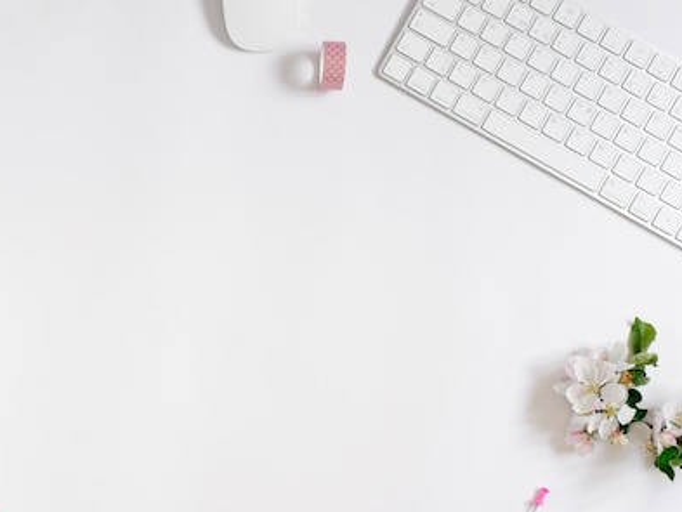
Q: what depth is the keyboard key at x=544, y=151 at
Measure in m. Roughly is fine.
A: 1.14
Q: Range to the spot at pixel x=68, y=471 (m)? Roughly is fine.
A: 1.13
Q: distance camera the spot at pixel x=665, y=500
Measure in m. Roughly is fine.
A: 1.14
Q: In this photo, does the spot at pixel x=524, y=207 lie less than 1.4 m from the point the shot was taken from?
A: Yes.
